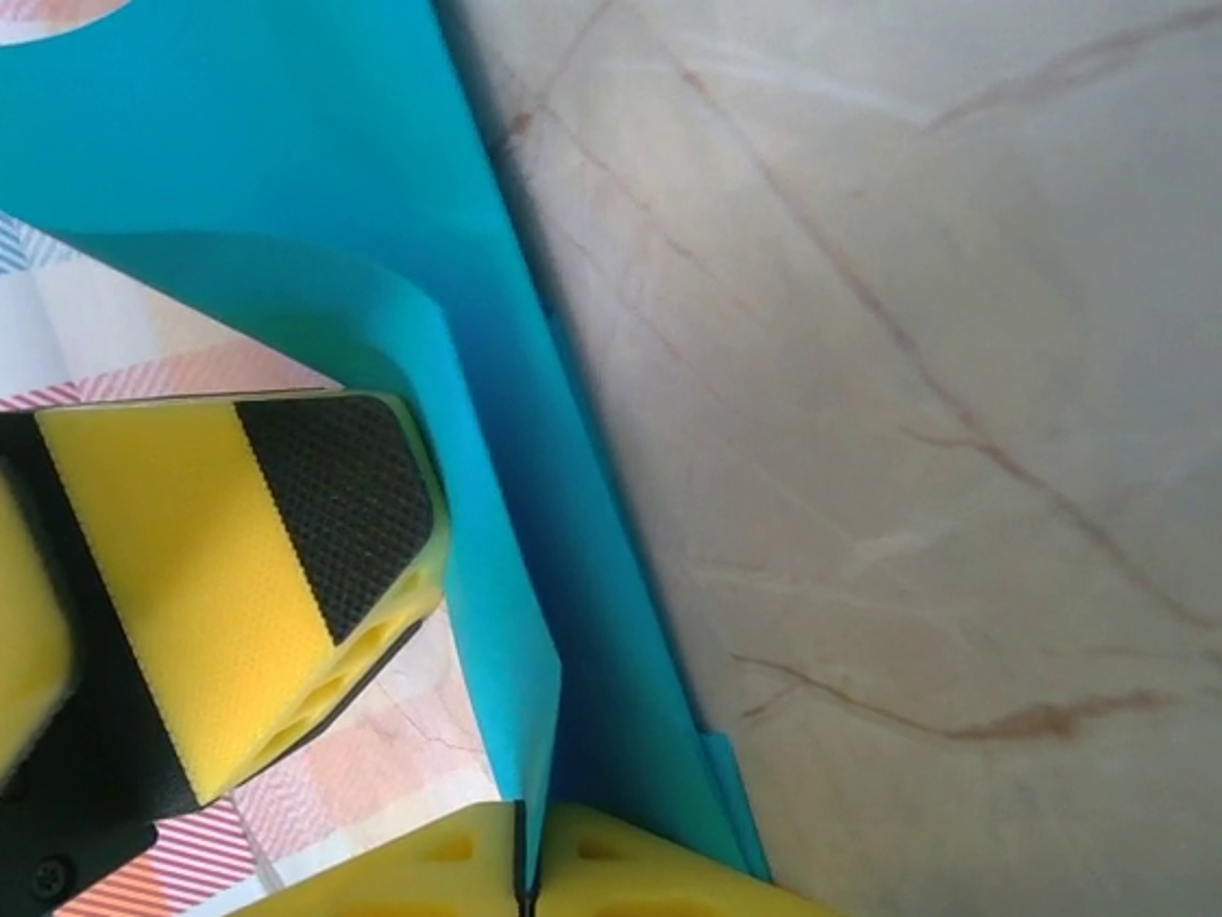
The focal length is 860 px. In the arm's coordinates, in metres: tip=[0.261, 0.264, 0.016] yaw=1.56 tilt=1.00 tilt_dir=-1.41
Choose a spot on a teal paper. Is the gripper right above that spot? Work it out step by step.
Teal paper: at (266, 153)
Going straight down, the gripper lands at: (596, 809)
Gap right in the picture ≈ -0.051 m
Gap up in the picture ≈ 0.062 m
Picture right, in the arm's axes = (cos(yaw), sin(yaw)) = (cos(1.56), sin(1.56)) = (0.011, 1.000)
Picture up, in the arm's axes = (-sin(yaw), cos(yaw)) = (-1.000, 0.011)
Move = gap right × picture right + gap up × picture up = -0.051 × (0.011, 1.000) + 0.062 × (-1.000, 0.011) = (-0.063, -0.050) m
Goal = tip + move = (0.261, 0.264) + (-0.063, -0.050) = (0.198, 0.214) m
Distance to move = √((-0.063)² + (-0.050)²) = 0.080 m
Lined up (within 0.02 m)? 0.080 ≥ 0.02, so no
